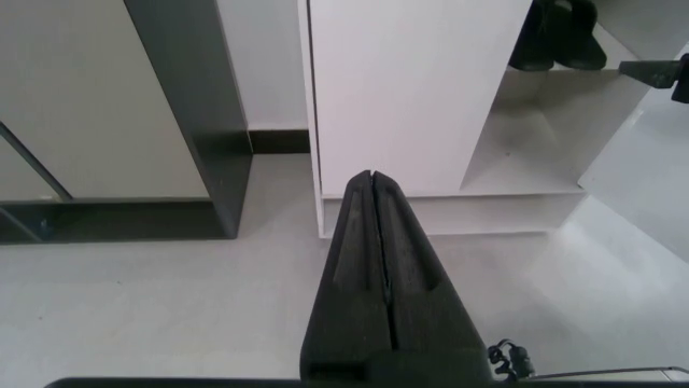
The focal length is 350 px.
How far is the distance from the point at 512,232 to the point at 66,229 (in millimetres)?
1010

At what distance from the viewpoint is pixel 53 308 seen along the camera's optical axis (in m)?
0.693

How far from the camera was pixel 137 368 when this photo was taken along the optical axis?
0.625 meters

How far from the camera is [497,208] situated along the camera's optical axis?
31.91 inches

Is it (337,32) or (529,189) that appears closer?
(337,32)

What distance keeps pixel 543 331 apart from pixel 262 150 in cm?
78.6

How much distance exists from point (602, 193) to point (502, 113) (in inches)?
11.01

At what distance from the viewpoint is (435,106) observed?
546mm

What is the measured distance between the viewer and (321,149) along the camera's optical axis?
60.2 centimetres

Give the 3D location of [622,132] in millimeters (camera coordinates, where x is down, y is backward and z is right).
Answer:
(-116, -596, 480)

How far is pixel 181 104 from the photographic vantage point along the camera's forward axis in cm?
53.9

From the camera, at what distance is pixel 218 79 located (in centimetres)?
70.5

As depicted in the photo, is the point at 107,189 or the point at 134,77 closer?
the point at 134,77

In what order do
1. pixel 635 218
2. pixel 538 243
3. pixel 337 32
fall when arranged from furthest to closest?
pixel 538 243 > pixel 635 218 > pixel 337 32

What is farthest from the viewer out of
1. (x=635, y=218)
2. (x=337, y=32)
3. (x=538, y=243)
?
(x=538, y=243)

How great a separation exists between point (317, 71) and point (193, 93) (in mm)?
233

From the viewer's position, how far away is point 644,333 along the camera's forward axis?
0.681 meters

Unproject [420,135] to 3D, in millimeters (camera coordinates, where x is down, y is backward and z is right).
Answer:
(-108, -590, 129)

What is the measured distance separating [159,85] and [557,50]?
0.614m

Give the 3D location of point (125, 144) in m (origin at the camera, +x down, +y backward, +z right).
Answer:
(-0.090, -0.573, -0.358)

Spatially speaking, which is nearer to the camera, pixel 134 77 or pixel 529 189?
pixel 134 77

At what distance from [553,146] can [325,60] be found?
0.563m

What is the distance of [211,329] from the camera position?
0.672m
